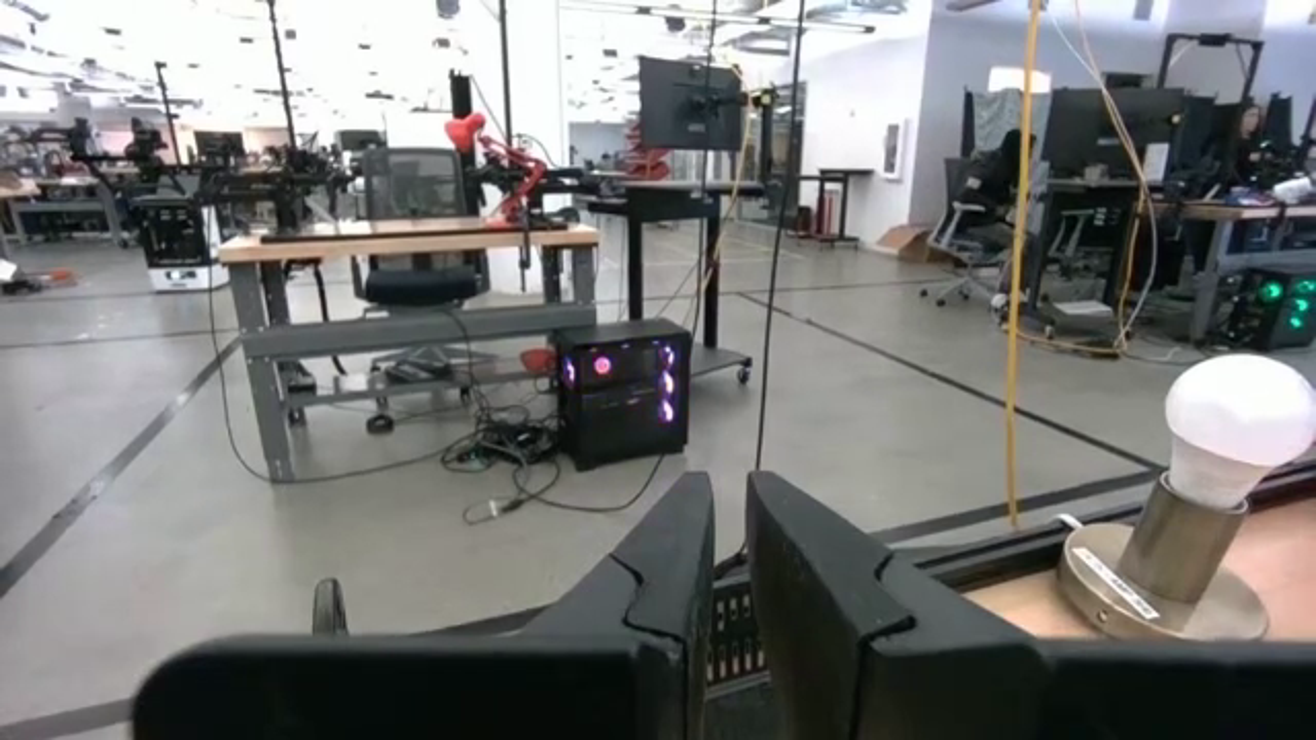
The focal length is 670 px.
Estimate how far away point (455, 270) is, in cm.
256.9
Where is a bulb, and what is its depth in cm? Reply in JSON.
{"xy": [1240, 410], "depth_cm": 31.3}
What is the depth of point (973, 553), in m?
0.41
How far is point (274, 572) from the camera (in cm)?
181.4
